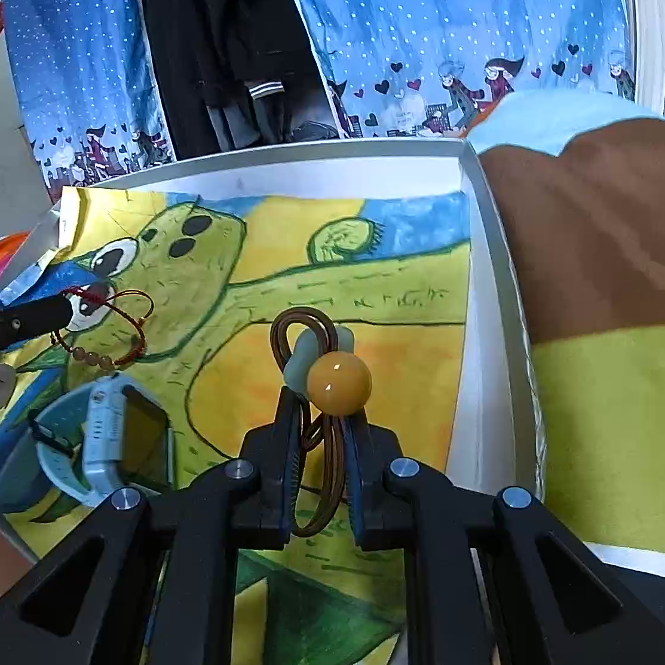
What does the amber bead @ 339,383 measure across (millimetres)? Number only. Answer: 17
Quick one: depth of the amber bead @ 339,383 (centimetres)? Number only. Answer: 9.0
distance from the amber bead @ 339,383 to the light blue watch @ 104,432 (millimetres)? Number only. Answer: 83
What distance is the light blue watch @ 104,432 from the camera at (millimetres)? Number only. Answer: 105
